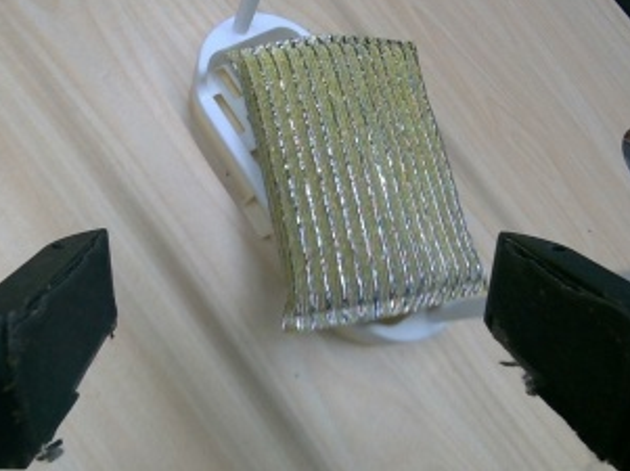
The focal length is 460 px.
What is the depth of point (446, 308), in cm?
18.2
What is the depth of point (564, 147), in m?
0.283
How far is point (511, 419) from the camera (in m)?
0.221
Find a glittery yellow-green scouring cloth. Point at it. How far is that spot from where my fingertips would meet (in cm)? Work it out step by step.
Where the fingertips would meet: at (296, 250), depth ~ 11.2 cm
Glittery yellow-green scouring cloth: at (377, 250), depth ~ 17.9 cm
Ahead = object depth - fingertip depth = 17.9 - 11.2 = 6.7 cm
Right of the fingertips ~ 3.7 cm
Down from the fingertips ~ 0.4 cm
Straight-line distance = sqrt(ahead**2 + right**2 + down**2) = sqrt(6.7**2 + 3.7**2 + 0.4**2) = 7.7 cm
